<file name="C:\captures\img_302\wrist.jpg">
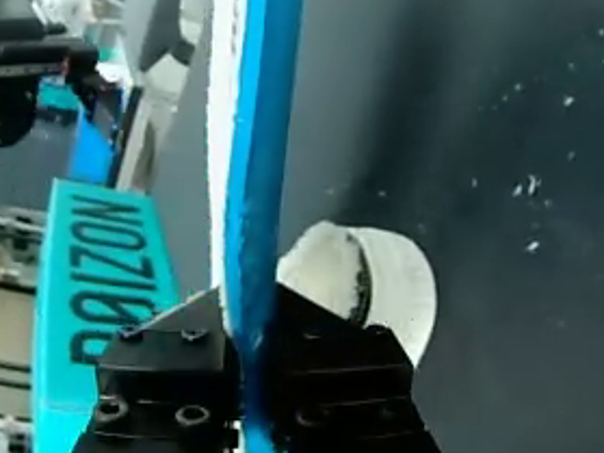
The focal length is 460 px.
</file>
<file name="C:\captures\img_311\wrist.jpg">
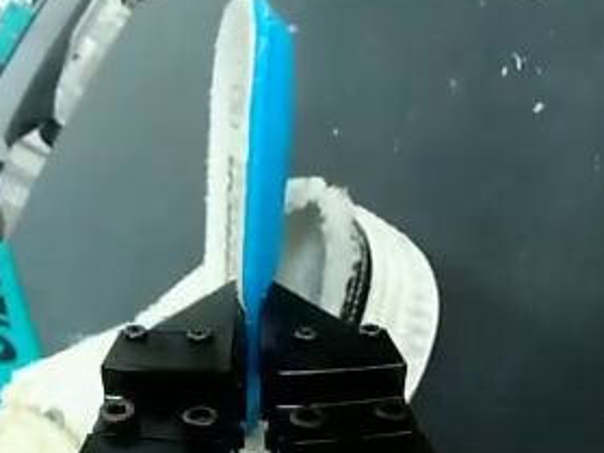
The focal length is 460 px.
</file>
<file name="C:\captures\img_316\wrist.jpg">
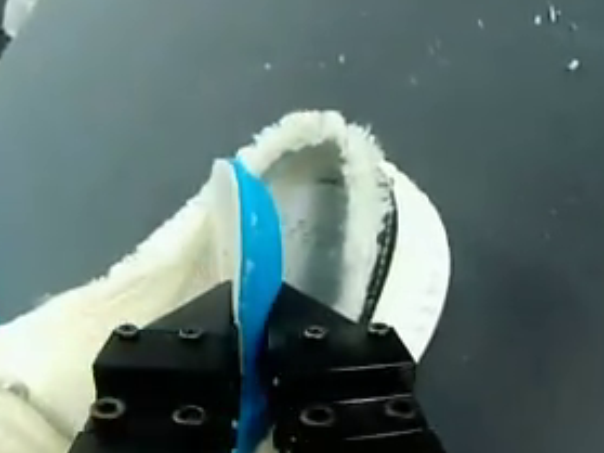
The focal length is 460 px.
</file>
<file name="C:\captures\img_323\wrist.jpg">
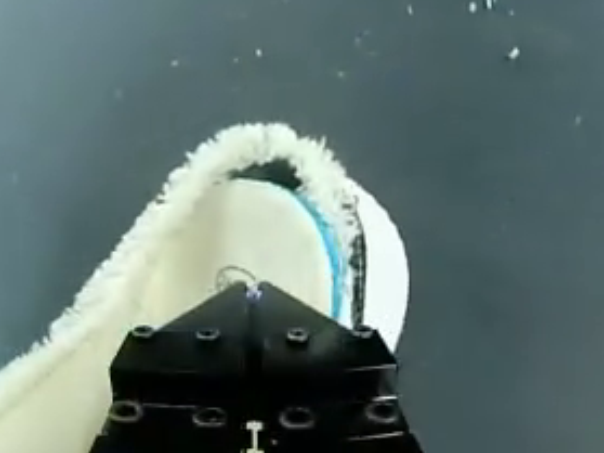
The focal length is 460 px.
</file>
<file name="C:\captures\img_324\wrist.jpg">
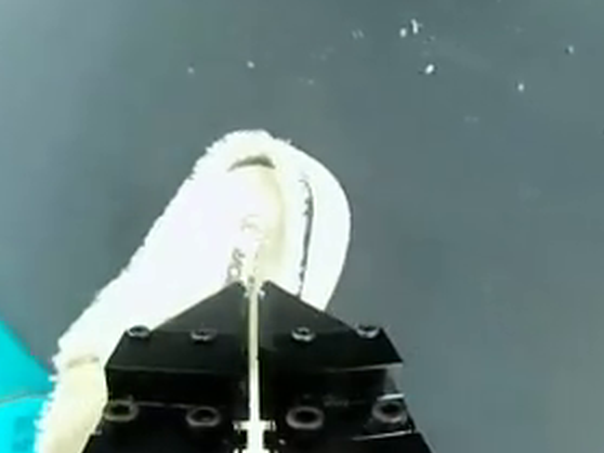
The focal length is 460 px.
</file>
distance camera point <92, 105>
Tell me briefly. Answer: Estimated at 28.6 centimeters.
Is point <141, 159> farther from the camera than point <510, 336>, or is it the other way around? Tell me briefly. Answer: I'd go with point <141, 159>.
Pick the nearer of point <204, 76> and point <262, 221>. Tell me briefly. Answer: Point <262, 221> is the nearer one.
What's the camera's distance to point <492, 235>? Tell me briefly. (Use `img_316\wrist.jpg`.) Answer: Looks like 14.5 centimeters.
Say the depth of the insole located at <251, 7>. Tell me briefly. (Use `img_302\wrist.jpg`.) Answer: Close to 5.7 centimeters.
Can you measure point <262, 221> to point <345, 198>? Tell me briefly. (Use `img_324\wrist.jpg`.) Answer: About 5.7 centimeters, straight-line.
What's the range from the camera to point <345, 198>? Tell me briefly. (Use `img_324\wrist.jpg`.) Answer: 23.2 centimeters from the camera.
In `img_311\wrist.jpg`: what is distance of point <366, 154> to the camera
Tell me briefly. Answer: That's 20.8 centimeters.
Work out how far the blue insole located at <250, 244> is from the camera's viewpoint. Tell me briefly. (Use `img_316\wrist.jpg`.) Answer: Maybe 10.8 centimeters.
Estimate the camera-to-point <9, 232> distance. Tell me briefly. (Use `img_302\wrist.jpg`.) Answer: 343.4 centimeters.
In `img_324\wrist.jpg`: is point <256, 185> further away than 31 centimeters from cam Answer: nope
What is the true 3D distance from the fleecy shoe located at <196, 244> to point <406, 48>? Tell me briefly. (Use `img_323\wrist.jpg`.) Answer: roughly 10.3 centimeters
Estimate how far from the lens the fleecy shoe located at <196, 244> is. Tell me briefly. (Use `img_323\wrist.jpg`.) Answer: 12.3 centimeters or so.
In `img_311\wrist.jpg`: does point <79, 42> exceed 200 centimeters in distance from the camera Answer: nope
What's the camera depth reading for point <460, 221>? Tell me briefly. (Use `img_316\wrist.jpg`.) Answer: It's 15.2 centimeters away.
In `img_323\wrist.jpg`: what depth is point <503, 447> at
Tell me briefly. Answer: Maybe 12.9 centimeters.
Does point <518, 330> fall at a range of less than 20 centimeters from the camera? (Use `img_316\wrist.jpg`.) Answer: yep
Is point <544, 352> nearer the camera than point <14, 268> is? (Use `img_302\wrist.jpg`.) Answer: yep
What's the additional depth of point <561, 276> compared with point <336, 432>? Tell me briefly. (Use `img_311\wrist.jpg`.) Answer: About 6.3 centimeters.
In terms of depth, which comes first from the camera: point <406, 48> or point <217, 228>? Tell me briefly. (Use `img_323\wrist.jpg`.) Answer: Point <217, 228>, by the look of it.
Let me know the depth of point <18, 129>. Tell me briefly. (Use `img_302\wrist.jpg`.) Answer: It's 30.9 centimeters away.
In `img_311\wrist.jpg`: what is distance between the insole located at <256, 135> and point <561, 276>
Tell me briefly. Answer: Estimated: 11.0 centimeters.
